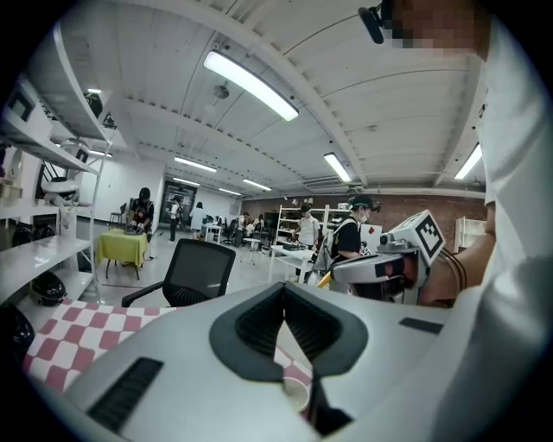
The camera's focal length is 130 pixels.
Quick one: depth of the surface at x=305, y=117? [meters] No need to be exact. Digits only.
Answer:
1.8
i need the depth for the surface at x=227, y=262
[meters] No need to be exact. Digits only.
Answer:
0.8
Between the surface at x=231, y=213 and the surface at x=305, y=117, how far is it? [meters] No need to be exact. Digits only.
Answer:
4.4
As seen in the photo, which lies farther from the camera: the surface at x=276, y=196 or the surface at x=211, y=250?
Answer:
surface at x=276, y=196
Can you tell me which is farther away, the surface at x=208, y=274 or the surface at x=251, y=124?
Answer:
surface at x=251, y=124
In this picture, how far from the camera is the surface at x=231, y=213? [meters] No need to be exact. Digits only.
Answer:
5.2
